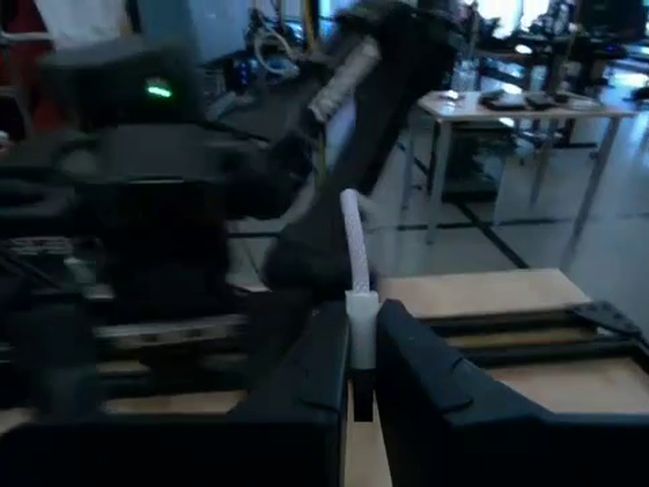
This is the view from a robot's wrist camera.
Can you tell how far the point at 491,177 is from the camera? About 3192 mm
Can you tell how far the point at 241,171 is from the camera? About 200 mm
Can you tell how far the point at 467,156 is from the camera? About 3073 mm
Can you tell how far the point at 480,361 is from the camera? About 490 mm
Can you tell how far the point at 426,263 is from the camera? About 2439 mm
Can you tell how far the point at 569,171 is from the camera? About 3660 mm
